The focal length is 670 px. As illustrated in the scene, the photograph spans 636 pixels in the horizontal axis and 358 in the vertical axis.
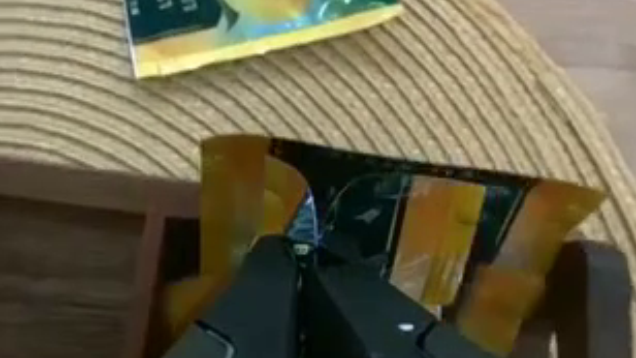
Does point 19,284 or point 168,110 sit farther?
point 168,110

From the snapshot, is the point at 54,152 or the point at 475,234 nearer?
the point at 475,234

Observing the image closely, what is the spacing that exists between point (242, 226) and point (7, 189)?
0.164 feet

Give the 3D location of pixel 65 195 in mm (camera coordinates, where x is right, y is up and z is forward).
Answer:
(-49, -3, 127)

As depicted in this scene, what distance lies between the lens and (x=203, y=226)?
0.383ft

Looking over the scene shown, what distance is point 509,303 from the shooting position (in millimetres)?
118

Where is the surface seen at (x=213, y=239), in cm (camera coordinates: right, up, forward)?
(-1.8, -1.0, 11.6)

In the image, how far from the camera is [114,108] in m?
0.18

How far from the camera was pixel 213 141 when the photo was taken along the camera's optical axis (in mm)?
111

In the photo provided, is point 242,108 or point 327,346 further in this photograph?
point 242,108

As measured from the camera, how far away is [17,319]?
15.9 centimetres

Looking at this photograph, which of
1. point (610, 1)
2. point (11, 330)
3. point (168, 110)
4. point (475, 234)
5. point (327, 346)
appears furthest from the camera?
point (610, 1)

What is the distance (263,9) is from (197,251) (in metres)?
0.08

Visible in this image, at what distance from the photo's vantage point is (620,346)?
0.12 meters

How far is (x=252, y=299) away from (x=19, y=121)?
12.7 centimetres

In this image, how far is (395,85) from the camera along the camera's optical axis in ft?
0.63

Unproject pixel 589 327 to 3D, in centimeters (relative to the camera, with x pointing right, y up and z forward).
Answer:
(4.4, -2.4, 11.5)

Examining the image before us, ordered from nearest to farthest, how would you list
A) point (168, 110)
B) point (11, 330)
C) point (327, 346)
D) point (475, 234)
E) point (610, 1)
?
point (327, 346) < point (475, 234) < point (11, 330) < point (168, 110) < point (610, 1)

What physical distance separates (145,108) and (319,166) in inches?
3.53

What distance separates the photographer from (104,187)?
0.13m

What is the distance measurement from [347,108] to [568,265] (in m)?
0.08

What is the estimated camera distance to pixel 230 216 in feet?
0.37

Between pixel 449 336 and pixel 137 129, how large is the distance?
0.13 meters
